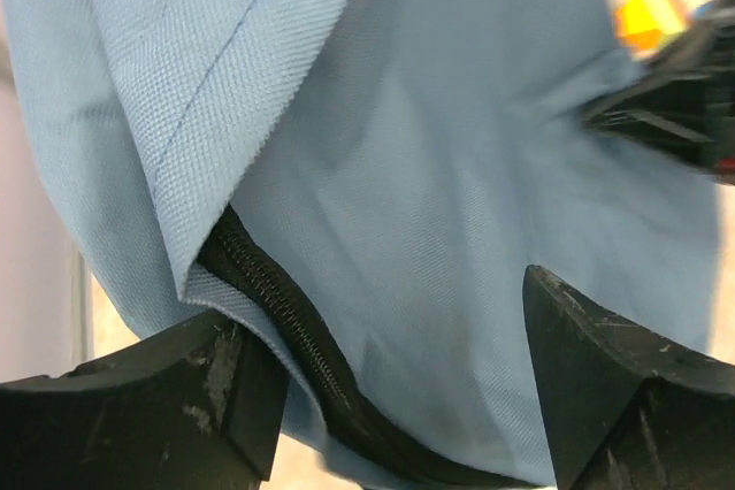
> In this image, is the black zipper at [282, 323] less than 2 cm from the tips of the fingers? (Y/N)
N.
